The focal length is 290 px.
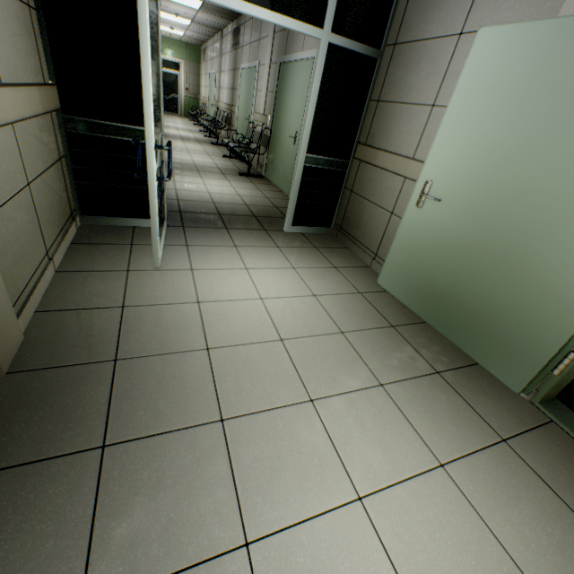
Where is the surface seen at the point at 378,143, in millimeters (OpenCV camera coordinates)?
(1006, -1581, 3172)

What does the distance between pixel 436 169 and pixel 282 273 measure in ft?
5.12

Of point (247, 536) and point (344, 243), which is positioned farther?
point (344, 243)

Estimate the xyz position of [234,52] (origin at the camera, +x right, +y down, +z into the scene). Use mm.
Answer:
(-1574, -7035, 8609)

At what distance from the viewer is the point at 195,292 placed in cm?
228

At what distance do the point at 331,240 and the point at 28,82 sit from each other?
3.10 metres

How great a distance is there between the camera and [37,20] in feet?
6.83

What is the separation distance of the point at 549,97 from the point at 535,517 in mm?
2196

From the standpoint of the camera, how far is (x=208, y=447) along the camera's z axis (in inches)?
51.2

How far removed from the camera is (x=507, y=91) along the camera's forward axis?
1821 mm

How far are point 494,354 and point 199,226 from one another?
122 inches

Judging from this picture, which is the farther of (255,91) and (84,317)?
(255,91)

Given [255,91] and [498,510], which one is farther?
[255,91]

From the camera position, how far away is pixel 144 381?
1.52 m

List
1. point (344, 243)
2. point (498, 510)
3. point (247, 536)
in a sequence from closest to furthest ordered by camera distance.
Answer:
point (247, 536) < point (498, 510) < point (344, 243)

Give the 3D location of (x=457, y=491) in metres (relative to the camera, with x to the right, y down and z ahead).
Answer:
(0.80, 0.95, 1.34)

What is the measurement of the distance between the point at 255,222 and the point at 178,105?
1592cm

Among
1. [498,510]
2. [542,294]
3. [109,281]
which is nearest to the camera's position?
[498,510]

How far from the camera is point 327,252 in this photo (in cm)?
348

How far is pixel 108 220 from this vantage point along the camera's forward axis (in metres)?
2.98

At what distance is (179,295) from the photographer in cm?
221

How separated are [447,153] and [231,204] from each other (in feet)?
9.80

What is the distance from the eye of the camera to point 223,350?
1816 millimetres
